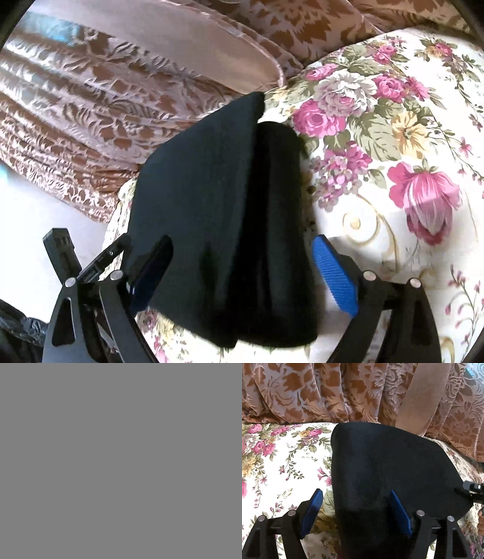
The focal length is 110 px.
**Question:** quick check: the brown patterned velvet curtain seen at 301,385 or the floral-print bedsheet seen at 264,468 closer to cam?
**Answer:** The floral-print bedsheet.

**Question:** Along the optical axis, what's the offset from pixel 386,551 to pixel 433,414 (inches)? Roughly is fine.
**Answer:** 8 inches.

**Question:** Is pixel 357,395 more distant from the camera than 20 inches?
**Answer:** No.

**Question:** what's the real distance the floral-print bedsheet seen at 264,468 to the brown patterned velvet curtain seen at 301,385
I need it in inches. Roughly is fine.
**Answer:** 8 inches.

**Question:** Compared with pixel 284,418, is pixel 442,421 farther from the camera?
**Answer:** Yes.

